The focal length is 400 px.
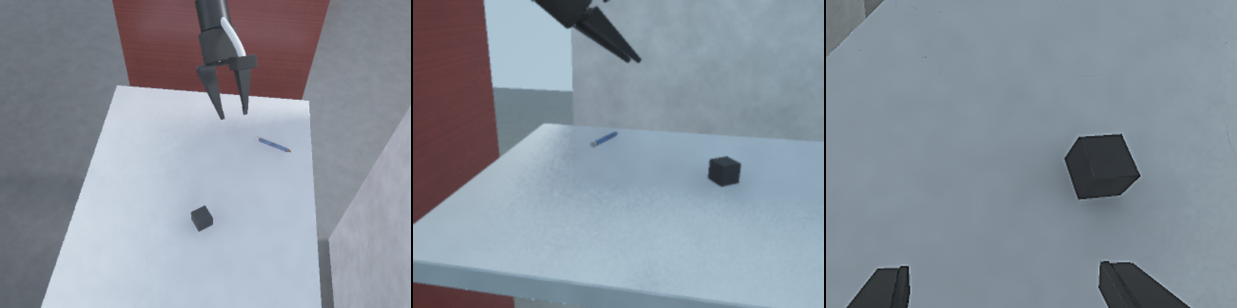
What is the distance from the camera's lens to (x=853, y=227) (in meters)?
0.26

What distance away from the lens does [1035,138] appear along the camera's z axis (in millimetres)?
331

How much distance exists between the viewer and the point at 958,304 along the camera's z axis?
256 millimetres

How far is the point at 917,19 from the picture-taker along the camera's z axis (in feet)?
1.20

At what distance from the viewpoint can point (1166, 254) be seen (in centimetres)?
31.3

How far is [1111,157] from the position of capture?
29.8 centimetres

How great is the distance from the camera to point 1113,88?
0.38m

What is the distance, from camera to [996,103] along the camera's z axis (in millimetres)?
338

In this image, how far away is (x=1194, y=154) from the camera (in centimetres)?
36.6
